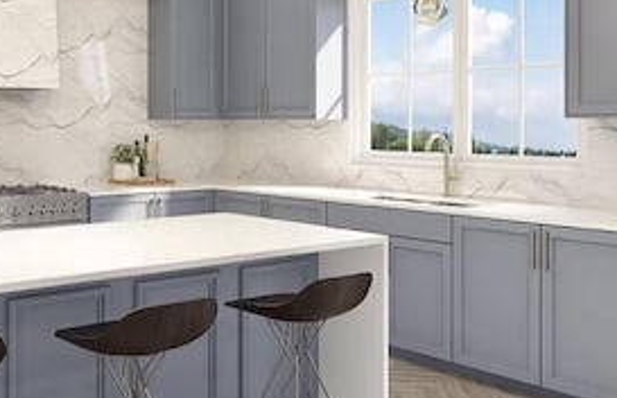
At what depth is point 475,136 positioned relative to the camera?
17.6 ft

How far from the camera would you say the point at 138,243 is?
3113 millimetres

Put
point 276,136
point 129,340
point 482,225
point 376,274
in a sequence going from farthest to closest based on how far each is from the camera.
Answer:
point 276,136 → point 482,225 → point 376,274 → point 129,340

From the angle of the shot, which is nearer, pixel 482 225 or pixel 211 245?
pixel 211 245

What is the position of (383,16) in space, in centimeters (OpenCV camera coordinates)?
(47, -118, 580)

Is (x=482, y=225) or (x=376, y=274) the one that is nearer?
(x=376, y=274)

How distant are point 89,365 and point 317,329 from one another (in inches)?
35.8

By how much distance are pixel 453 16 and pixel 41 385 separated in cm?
351

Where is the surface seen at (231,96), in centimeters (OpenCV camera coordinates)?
(-55, -74, 633)

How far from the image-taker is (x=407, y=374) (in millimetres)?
4825

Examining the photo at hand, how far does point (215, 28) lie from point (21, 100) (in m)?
1.55

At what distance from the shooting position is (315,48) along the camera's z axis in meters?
5.68

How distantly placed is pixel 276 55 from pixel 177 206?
1.22 metres

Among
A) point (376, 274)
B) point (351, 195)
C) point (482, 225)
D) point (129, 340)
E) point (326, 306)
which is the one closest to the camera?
point (129, 340)

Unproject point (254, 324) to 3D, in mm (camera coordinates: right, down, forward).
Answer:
(-220, 488, 3517)

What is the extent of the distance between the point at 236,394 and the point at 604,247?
1761 mm

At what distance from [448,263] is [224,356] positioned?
5.51 feet

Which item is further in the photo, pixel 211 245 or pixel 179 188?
pixel 179 188

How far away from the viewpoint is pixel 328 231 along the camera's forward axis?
3.52 meters

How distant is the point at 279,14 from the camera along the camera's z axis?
5891 mm

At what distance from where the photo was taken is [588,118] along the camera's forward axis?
15.3ft

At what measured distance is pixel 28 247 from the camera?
9.64 feet

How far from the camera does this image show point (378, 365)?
11.9 feet
